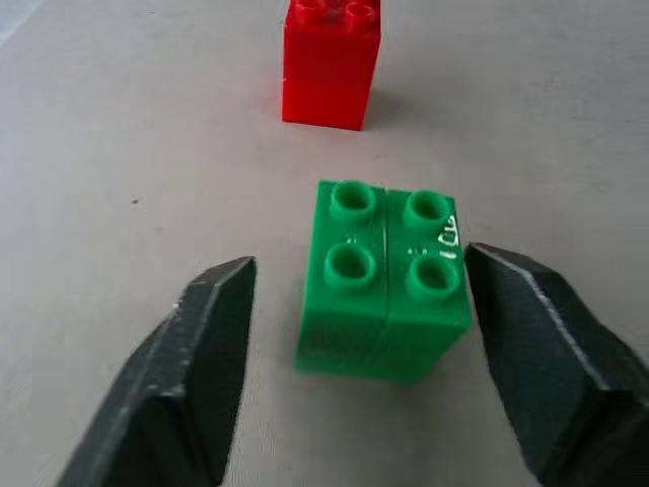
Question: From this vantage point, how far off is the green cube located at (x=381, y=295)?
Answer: About 7.8 cm

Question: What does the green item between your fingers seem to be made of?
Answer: Hard, shiny plastic

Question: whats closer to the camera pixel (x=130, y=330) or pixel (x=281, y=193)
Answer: Pixel (x=130, y=330)

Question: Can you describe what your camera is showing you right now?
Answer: I'm looking down at a plain grey surface with a green toy block between my two dark gripper fingers. A red toy block sits farther away, cut off by the top edge of the view.

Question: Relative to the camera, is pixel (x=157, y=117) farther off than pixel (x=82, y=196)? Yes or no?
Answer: Yes

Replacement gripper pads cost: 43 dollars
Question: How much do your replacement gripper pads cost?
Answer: They cost 43 dollars.

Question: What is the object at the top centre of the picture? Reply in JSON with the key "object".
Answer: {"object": "red toy block"}

